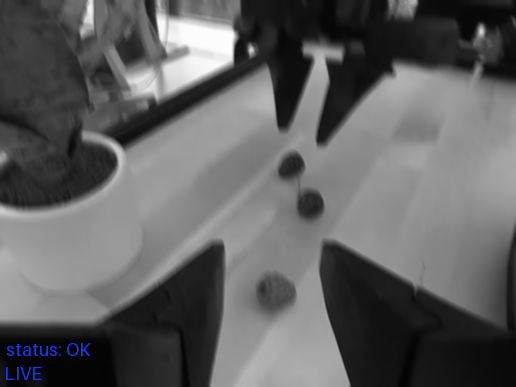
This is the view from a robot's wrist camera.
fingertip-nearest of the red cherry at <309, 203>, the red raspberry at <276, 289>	the red raspberry
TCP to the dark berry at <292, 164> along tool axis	24 centimeters
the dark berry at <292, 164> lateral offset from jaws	right: 5 centimeters
